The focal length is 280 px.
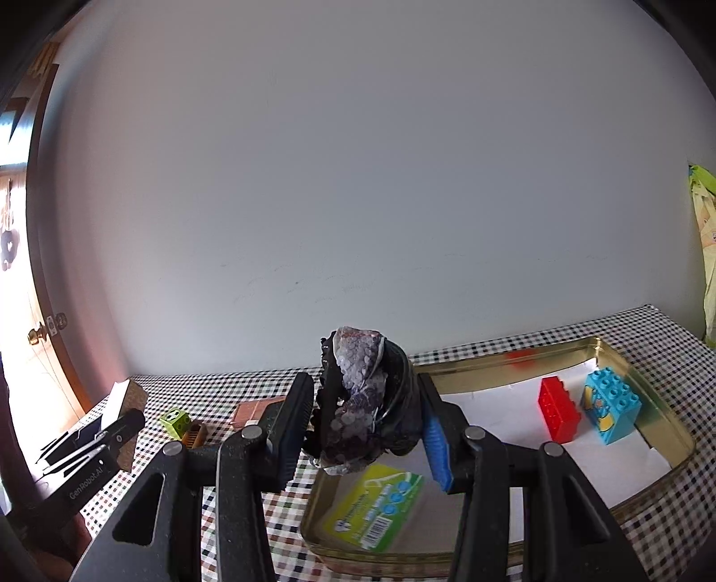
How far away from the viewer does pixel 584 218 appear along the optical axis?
28.7 cm

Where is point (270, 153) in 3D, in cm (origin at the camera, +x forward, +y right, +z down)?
(31.9, -12.2, -21.0)

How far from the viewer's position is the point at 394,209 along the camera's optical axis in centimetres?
32.8

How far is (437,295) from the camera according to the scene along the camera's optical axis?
0.358m

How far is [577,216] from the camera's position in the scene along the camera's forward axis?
0.947 ft

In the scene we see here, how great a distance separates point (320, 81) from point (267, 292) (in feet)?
1.029

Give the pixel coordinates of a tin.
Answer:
[649, 475]

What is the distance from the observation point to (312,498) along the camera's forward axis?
146mm

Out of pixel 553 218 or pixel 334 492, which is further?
pixel 553 218

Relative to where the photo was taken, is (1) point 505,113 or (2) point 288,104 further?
(2) point 288,104

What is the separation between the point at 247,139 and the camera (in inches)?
12.35

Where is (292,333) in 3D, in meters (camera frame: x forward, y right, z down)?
(0.405, -0.101, 0.038)

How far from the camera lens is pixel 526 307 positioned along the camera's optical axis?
34.5 cm

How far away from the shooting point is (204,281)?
1.302 ft

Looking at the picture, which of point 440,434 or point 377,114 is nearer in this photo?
point 440,434

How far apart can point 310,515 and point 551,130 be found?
495 mm

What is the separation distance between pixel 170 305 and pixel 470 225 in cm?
51.4

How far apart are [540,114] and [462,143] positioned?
13.9cm
